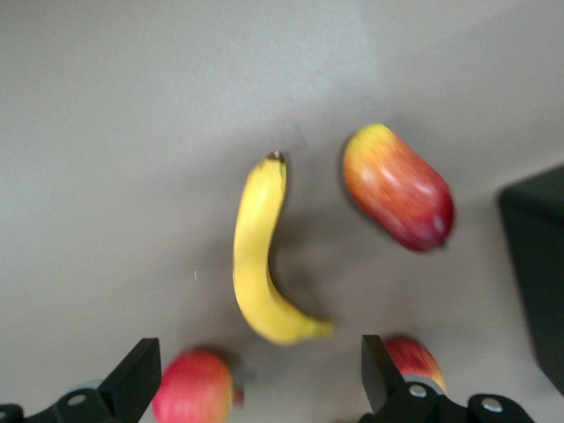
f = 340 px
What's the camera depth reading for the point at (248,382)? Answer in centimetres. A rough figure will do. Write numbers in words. thirty-eight centimetres
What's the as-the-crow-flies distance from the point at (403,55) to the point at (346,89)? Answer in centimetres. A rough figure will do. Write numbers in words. five centimetres
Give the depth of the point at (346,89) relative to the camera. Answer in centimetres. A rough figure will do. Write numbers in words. twenty-nine centimetres
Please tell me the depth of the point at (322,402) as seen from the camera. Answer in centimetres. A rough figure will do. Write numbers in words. thirty-nine centimetres
